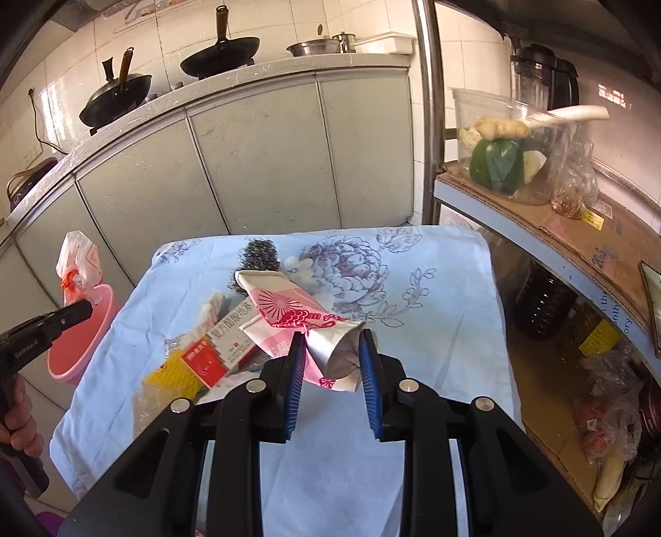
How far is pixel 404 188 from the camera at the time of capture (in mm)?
1027

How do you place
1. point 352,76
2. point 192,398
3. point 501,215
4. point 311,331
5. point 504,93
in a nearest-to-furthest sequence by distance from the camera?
point 311,331, point 192,398, point 501,215, point 504,93, point 352,76

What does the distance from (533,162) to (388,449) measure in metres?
0.421

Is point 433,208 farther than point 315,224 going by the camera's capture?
No

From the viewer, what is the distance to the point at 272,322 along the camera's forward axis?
133mm

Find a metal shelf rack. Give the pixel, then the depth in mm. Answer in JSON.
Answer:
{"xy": [537, 215], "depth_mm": 270}

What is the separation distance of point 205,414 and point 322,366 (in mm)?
59

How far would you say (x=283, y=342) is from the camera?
133 mm

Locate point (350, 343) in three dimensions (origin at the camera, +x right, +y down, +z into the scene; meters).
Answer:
(0.009, 0.033, 0.115)

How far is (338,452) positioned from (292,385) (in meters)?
0.122

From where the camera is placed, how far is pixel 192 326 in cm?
26.8

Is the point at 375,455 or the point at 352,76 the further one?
the point at 352,76

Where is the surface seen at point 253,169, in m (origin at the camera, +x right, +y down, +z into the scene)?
(-0.234, -0.311, 0.695)

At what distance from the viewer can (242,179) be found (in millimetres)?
697

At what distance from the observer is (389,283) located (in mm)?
276

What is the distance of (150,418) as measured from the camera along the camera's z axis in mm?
139

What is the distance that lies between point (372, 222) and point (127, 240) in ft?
3.052

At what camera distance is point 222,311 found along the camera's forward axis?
27.9 cm
